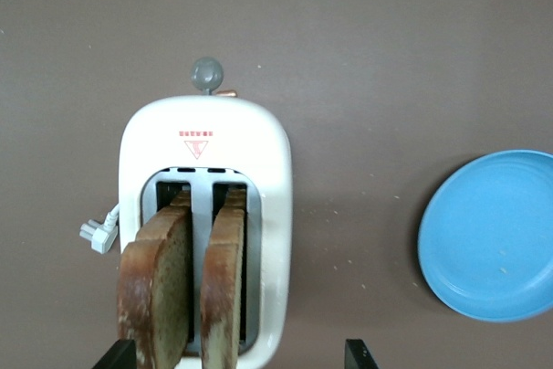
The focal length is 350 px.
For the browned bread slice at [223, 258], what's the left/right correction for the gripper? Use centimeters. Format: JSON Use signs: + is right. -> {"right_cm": -1.3}
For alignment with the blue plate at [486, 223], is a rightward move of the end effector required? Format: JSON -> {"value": true}
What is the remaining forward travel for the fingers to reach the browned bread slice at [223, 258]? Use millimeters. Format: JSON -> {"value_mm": 37}
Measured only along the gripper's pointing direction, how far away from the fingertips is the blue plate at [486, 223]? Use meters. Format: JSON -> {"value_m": 0.246}
